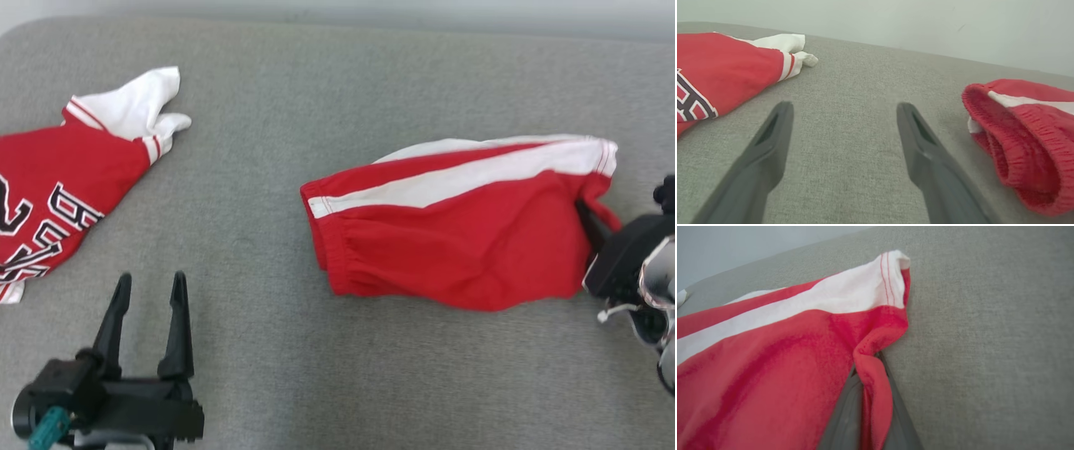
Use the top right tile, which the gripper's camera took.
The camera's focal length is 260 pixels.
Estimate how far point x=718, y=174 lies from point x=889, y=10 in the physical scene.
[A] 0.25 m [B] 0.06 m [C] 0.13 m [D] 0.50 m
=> [D]
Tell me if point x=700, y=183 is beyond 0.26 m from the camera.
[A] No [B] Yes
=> [A]
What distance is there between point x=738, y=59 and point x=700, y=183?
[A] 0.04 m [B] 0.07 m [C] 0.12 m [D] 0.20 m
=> [C]
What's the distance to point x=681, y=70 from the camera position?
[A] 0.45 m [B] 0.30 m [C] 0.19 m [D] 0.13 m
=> [C]
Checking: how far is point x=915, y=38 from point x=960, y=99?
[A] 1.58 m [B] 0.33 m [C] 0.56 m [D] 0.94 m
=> [B]
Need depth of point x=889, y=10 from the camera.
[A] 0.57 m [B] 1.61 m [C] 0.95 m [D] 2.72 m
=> [A]
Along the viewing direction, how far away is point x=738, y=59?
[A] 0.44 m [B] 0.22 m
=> [B]
